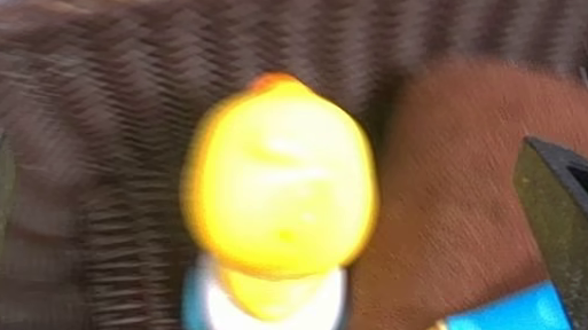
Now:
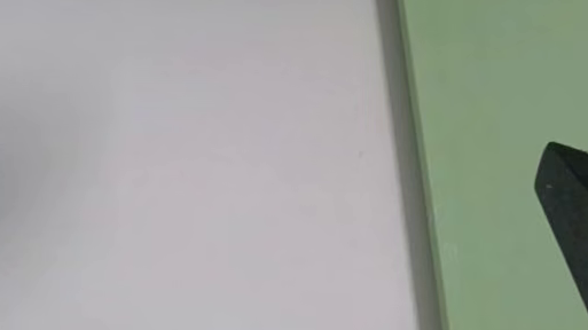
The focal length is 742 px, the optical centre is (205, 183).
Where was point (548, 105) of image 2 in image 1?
out of view
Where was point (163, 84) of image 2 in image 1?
out of view
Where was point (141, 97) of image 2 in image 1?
out of view
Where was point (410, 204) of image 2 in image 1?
out of view
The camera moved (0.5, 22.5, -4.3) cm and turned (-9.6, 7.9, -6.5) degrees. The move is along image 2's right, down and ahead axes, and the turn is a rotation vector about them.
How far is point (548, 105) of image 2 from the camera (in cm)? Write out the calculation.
In image 1: out of view, so can't triangulate
Estimated depth: about 33.7 cm
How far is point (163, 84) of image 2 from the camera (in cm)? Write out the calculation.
In image 1: out of view, so can't triangulate
Estimated depth: about 32.8 cm
